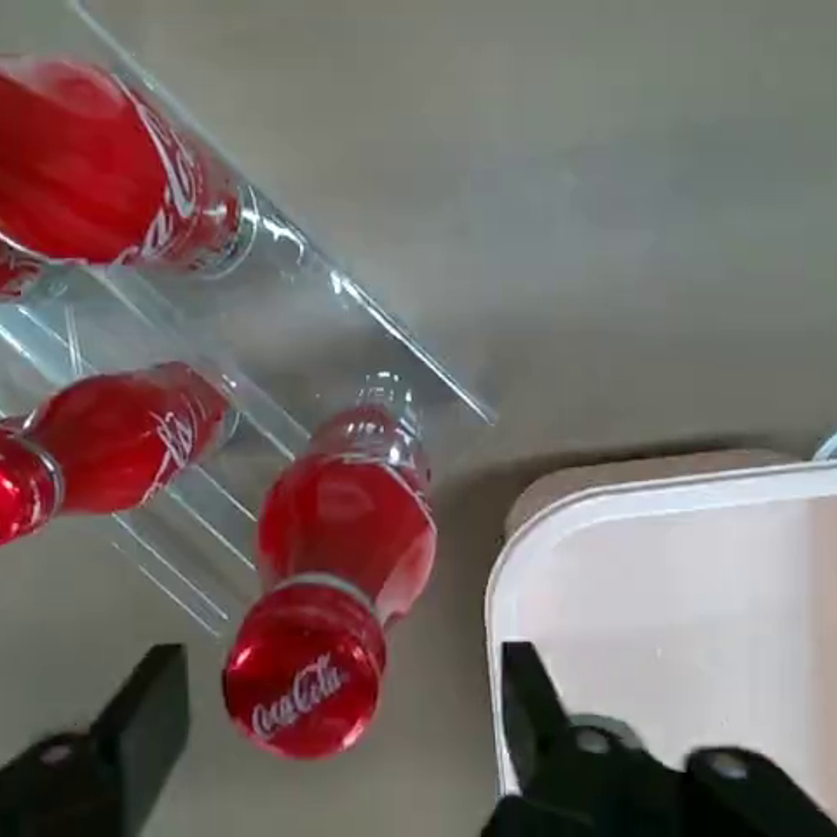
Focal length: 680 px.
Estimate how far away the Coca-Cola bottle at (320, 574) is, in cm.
16.6
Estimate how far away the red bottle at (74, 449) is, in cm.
23.4
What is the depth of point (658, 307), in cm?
41.8
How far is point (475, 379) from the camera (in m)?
0.434
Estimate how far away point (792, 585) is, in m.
0.441
